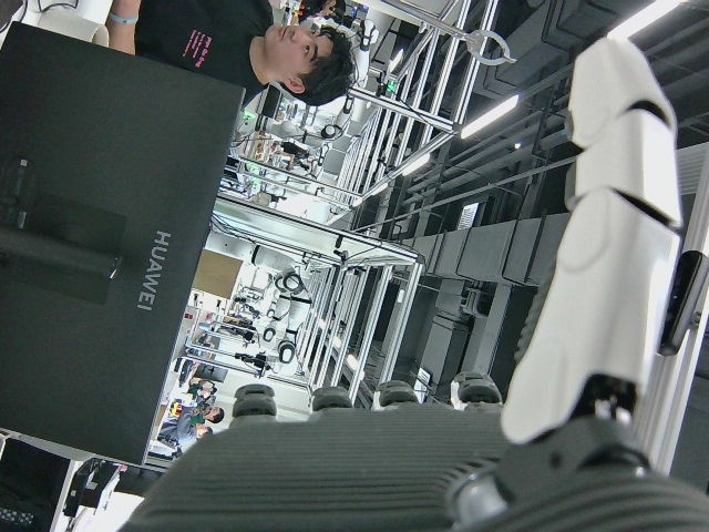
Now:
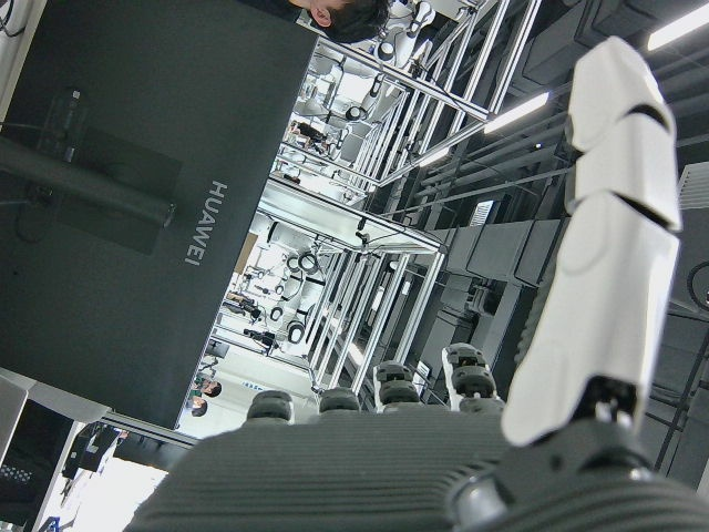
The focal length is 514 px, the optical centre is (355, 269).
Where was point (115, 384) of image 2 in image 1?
[82, 427]
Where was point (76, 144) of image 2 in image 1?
[28, 208]
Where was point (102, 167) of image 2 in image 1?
[53, 228]
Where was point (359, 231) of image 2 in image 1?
[337, 248]
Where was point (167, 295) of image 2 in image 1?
[123, 340]
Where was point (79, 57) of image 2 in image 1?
[24, 128]
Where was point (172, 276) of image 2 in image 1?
[126, 322]
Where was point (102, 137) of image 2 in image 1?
[51, 200]
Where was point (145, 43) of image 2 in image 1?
[84, 110]
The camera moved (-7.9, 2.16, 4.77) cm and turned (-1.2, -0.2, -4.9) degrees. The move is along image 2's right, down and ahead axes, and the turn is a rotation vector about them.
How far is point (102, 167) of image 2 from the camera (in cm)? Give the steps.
Same point in image 1: (53, 228)
Lens distortion: small
Corrected for the turn = (53, 228) rotated by (1.2, 0.2, 4.9) degrees = (60, 192)
Disparity in x = 60 - 102 = -42 px
Pixels from centre = 60 - 355 = -295 px
Depth = (focal length * move right - pixels from centre * move ahead) / disparity = (514 * (-7.9) - (-295) * 4.77) / (-42) = (-4060.6 - (-1407.15)) / (-42) = -2653.45 / (-42) = 63.2 cm
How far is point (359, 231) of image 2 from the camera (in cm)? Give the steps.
Same point in image 1: (337, 248)
Lens distortion: small
Corrected for the turn = (337, 248) rotated by (1.2, 0.2, 4.9) degrees = (341, 236)
Disparity in x = 341 - 359 = -18 px
Pixels from centre = 341 - 355 = -14 px
Depth = (focal length * move right - pixels from centre * move ahead) / disparity = (514 * (-7.9) - (-14) * 4.77) / (-18) = (-4060.6 - (-66.78)) / (-18) = -3993.82 / (-18) = 221.9 cm
